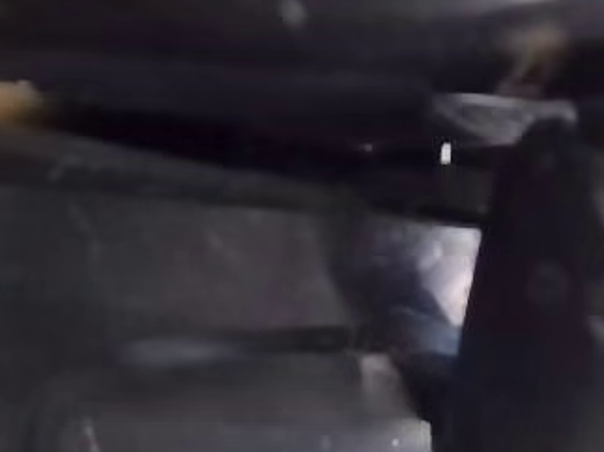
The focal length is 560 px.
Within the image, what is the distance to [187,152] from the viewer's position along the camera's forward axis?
8.0 cm

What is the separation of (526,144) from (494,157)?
0.057 feet

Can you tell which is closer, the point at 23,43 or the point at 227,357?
the point at 23,43

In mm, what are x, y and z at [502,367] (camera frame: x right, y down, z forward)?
(24, 17, 65)

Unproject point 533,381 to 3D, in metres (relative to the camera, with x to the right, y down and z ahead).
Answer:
(0.026, 0.018, 0.059)

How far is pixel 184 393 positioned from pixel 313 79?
0.165 ft

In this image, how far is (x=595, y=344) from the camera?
51mm

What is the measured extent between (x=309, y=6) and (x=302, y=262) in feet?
0.133

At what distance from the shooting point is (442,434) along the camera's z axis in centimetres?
8.0

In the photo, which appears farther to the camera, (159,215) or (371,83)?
(159,215)

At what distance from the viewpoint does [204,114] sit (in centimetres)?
6.8

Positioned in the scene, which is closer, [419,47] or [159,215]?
[419,47]

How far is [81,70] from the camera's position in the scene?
2.59 inches

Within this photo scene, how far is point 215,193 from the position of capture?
8.1 centimetres

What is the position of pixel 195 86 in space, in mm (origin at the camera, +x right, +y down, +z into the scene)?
(-11, -15, 64)

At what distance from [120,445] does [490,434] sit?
0.174 ft

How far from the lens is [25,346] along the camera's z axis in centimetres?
8.2

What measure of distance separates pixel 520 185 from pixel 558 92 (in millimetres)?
11

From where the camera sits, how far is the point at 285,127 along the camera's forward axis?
0.235 ft

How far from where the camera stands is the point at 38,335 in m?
0.083
